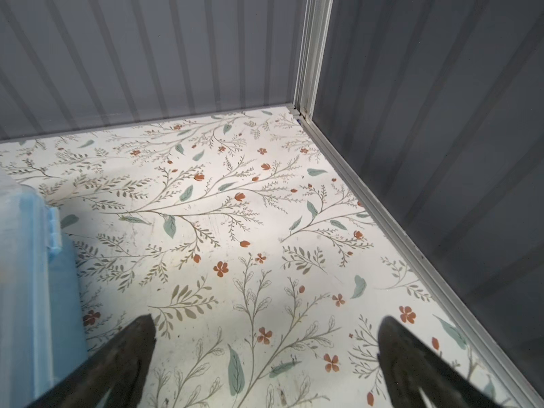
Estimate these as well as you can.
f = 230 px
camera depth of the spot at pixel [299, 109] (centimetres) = 54.6
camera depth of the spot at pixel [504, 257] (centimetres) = 24.3
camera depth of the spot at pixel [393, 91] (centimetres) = 32.4
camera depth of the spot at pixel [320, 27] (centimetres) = 43.5
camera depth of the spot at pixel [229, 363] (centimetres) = 20.0
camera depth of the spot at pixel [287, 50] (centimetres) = 47.1
